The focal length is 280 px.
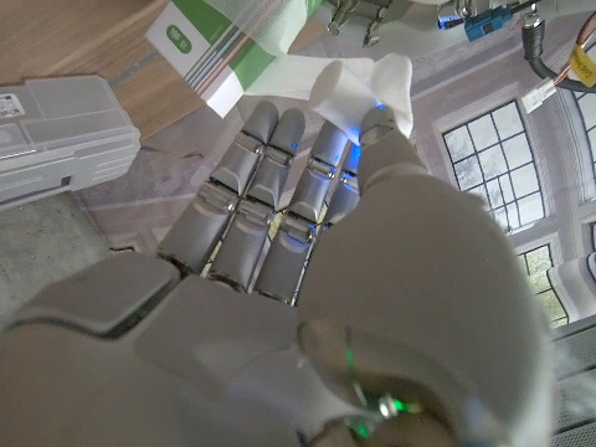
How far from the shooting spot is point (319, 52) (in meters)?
0.65

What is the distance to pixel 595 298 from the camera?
728 millimetres

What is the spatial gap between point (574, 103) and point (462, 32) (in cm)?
61.6

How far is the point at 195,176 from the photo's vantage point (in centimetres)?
67.7

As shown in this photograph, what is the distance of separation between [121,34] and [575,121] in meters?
0.88

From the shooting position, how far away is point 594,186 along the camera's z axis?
2.181 ft

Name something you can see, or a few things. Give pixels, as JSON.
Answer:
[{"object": "package", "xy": [207, 45]}]

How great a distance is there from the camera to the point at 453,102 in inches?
25.13

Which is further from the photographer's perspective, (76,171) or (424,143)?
(424,143)

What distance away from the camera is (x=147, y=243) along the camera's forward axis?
0.71 m

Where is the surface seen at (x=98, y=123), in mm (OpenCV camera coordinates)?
(-265, -122, 358)

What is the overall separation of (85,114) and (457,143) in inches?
27.72

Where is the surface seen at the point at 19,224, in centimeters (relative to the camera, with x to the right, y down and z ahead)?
(-67.1, 0.2, 63.0)

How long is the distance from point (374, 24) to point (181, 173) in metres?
0.54

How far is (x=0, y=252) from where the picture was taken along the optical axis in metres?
0.57

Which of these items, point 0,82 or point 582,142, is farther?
point 582,142

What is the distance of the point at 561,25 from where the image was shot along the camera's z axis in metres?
0.63

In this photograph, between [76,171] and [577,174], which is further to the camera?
[577,174]
